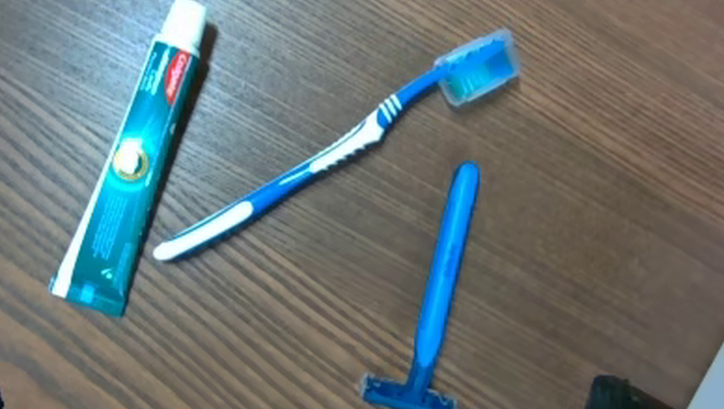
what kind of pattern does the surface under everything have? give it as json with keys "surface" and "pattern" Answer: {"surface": "brown tabletop", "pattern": "streaky wood grain"}
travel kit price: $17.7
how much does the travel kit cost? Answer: $17.7
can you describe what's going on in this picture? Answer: a few bathroom items are laid out on a brown wood-grain surface. there's a teal toothpaste tube on the left, a blue and white toothbrush with a clear cap over its head, and a blue razor near the bottom. a dark object pokes in at the bottom right corner.
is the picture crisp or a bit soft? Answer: a bit soft
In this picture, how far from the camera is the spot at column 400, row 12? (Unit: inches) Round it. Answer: 11 inches
